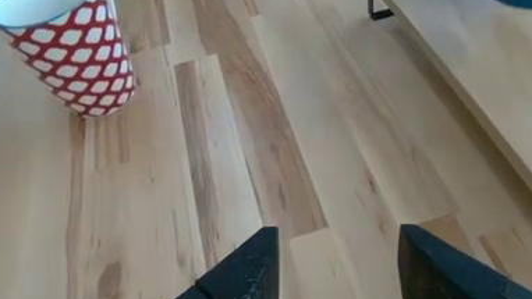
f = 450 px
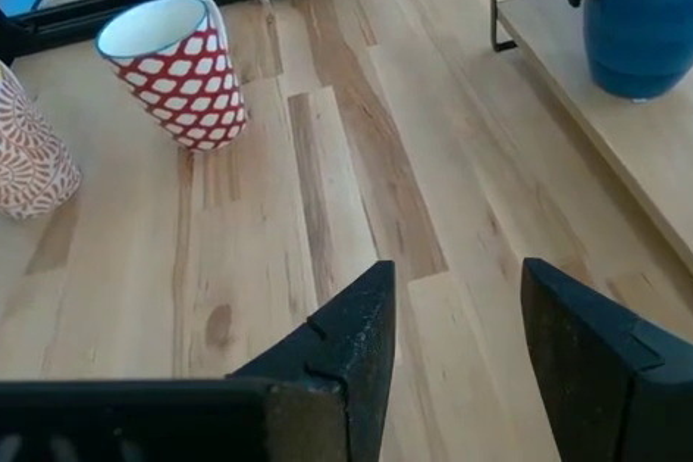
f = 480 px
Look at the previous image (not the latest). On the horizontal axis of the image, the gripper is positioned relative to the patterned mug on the right.
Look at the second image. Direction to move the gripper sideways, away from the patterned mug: right.
